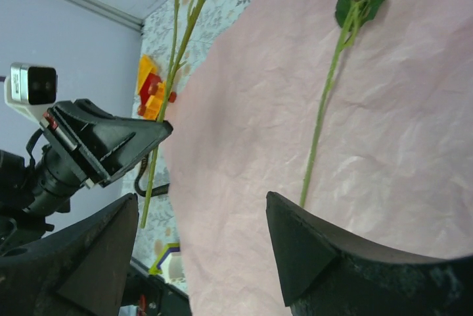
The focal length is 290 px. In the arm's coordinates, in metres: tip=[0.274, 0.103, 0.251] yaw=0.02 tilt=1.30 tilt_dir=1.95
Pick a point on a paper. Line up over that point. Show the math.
Paper: pixel (395, 189)
Where the gripper would land: (387, 212)
Gap right in the image ≈ 0.011 m
Gap up in the image ≈ 0.023 m
Image right, in the arm's axes = (cos(yaw), sin(yaw)) = (cos(0.02), sin(0.02)) = (1.000, 0.020)
Image up, in the arm's axes = (-sin(yaw), cos(yaw)) = (-0.020, 1.000)
Move = gap right · image right + gap up · image up = 0.011 · (1.000, 0.020) + 0.023 · (-0.020, 1.000) = (0.011, 0.023) m
Target = tip + move = (0.274, 0.103) + (0.011, 0.023) = (0.285, 0.126) m
Distance to move = √(0.011² + 0.023²) = 0.025 m
Lined up to begin with (within 0.02 m)? 0.025 ≥ 0.02, so no
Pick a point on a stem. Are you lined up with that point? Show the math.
Stem: pixel (341, 43)
Where the gripper would land: (387, 212)
Gap right in the image ≈ -0.013 m
Gap up in the image ≈ 0.199 m
Image right, in the arm's axes = (cos(yaw), sin(yaw)) = (cos(0.02), sin(0.02)) = (1.000, 0.020)
Image up, in the arm's axes = (-sin(yaw), cos(yaw)) = (-0.020, 1.000)
Move = gap right · image right + gap up · image up = -0.013 · (1.000, 0.020) + 0.199 · (-0.020, 1.000) = (-0.017, 0.199) m
Target = tip + move = (0.274, 0.103) + (-0.017, 0.199) = (0.257, 0.302) m
Distance to move = √((-0.017)² + 0.199²) = 0.200 m
Lined up (within 0.02 m)? 0.200 ≥ 0.02, so no
